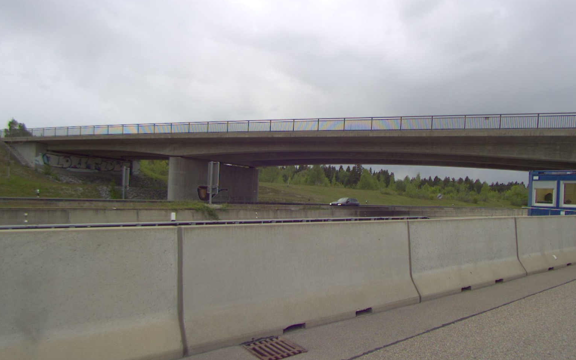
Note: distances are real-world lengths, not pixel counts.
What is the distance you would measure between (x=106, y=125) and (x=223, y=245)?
48059mm

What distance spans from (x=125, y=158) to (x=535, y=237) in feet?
206

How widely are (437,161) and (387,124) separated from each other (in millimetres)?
12880

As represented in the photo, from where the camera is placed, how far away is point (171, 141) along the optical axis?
44.1 meters

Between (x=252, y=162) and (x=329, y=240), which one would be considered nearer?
(x=329, y=240)

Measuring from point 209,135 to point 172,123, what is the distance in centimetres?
546

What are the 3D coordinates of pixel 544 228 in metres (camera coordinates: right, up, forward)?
(5.92, -1.08, 8.39)

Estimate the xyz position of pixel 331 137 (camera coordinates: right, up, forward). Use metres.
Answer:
(3.98, 3.79, 34.53)

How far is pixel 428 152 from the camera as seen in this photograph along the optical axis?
107 feet

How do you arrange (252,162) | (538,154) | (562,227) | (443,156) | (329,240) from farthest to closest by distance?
(252,162)
(443,156)
(538,154)
(562,227)
(329,240)

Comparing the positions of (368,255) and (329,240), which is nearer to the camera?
(329,240)

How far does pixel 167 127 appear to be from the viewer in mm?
42326

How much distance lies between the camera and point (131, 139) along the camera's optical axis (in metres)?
45.5

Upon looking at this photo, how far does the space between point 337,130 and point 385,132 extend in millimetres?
4321

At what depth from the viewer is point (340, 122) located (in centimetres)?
3399

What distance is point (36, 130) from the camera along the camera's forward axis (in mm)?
52636

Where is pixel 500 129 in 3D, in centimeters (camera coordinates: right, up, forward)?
(1644, 372, 2855)

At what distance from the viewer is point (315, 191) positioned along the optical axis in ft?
255

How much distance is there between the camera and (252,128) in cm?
3776

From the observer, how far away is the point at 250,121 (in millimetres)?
37845

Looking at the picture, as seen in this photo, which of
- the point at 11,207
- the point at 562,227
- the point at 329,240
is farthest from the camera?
the point at 11,207

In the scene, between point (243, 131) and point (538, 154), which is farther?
point (243, 131)

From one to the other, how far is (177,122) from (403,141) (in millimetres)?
24202
